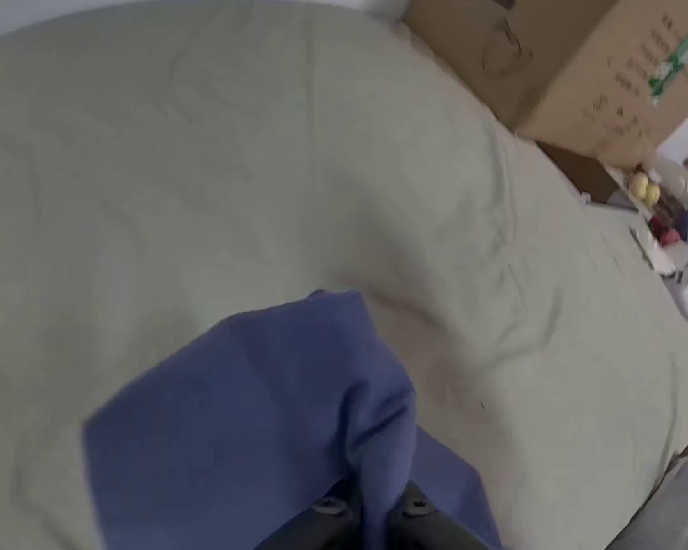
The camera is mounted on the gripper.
Question: Depth estimate for point 557,434, please. Answer in cm.
Answer: 27.7

Question: Point 630,106 further away than point 554,304? True or false?
Answer: true

Question: depth from camera for point 395,253
Answer in cm.
Answer: 34.1

Question: I'd like the distance from the camera to point 404,515. Answer in cm.
Answer: 7.9

Question: Could you figure out which of point 552,66 and point 241,308 is farther away?
Answer: point 552,66

